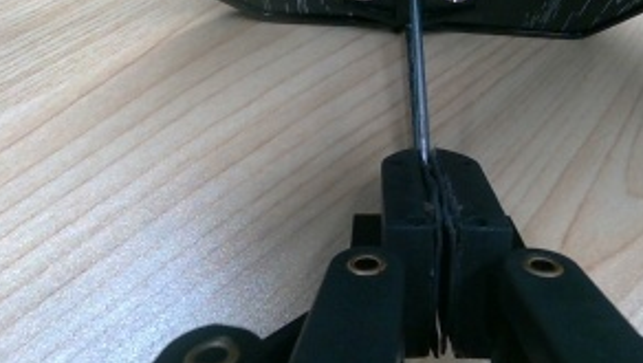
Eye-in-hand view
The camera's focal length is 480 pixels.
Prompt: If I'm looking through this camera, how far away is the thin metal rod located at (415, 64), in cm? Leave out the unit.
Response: 10.5

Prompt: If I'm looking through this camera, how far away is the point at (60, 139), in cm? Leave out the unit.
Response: 13.1

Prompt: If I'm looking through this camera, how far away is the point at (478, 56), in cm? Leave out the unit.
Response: 13.4

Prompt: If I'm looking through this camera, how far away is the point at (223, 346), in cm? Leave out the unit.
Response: 6.3

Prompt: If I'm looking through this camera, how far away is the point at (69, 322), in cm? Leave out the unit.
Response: 10.7

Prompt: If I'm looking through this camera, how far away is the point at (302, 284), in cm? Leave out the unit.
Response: 10.6

